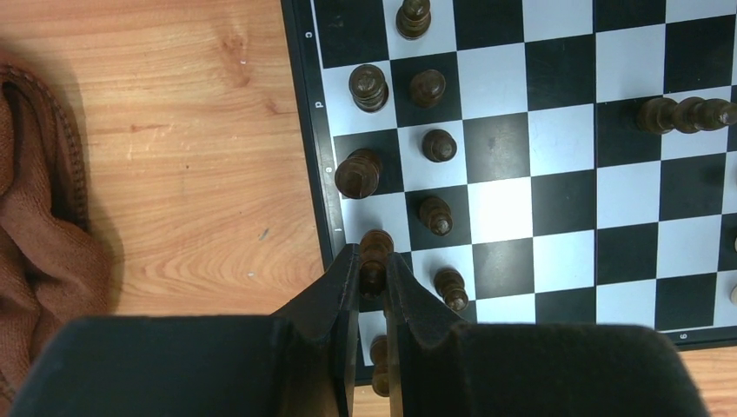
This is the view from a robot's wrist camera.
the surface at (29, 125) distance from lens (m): 0.184
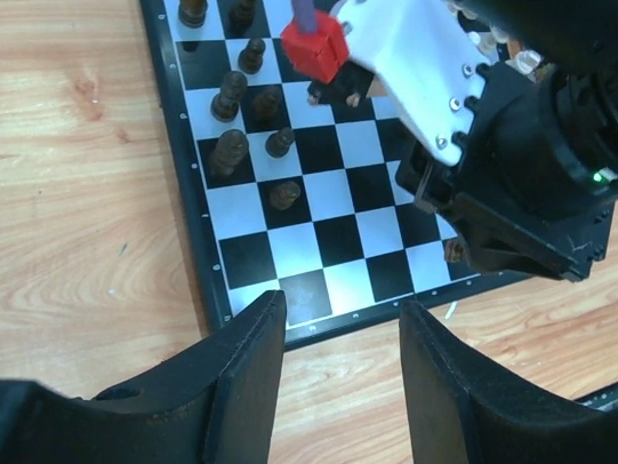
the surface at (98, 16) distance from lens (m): 0.318
